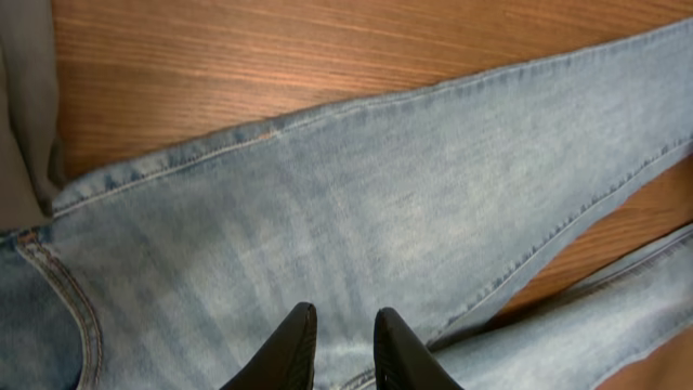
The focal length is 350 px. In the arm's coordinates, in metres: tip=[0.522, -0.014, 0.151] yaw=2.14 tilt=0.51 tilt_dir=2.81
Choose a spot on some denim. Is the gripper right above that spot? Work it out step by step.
Denim: at (401, 200)
Where the gripper would land: (252, 212)
Error right in the picture ≈ 0.118 m
Error up in the picture ≈ 0.002 m
Picture right, in the arm's axes = (cos(yaw), sin(yaw)) = (cos(2.14), sin(2.14)) = (-0.539, 0.842)
Picture up, in the arm's axes = (-sin(yaw), cos(yaw)) = (-0.842, -0.539)
Move = error right · picture right + error up · picture up = 0.118 · (-0.539, 0.842) + 0.002 · (-0.842, -0.539) = (-0.065, 0.098) m
Goal = tip + move = (0.522, -0.014) + (-0.065, 0.098) = (0.457, 0.084) m
Distance to move = √((-0.065)² + 0.098²) = 0.118 m
Lined up (within 0.02 m)? 0.118 ≥ 0.02, so no
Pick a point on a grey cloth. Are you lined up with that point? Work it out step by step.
Grey cloth: at (33, 179)
Where the gripper would land: (252, 212)
Error right in the picture ≈ -0.109 m
Error up in the picture ≈ 0.028 m
Picture right, in the arm's axes = (cos(yaw), sin(yaw)) = (cos(2.14), sin(2.14)) = (-0.539, 0.842)
Picture up, in the arm's axes = (-sin(yaw), cos(yaw)) = (-0.842, -0.539)
Move = error right · picture right + error up · picture up = -0.109 · (-0.539, 0.842) + 0.028 · (-0.842, -0.539) = (0.035, -0.107) m
Goal = tip + move = (0.522, -0.014) + (0.035, -0.107) = (0.557, -0.121) m
Distance to move = √(0.035² + (-0.107)²) = 0.113 m
Lined up (within 0.02 m)? 0.113 ≥ 0.02, so no
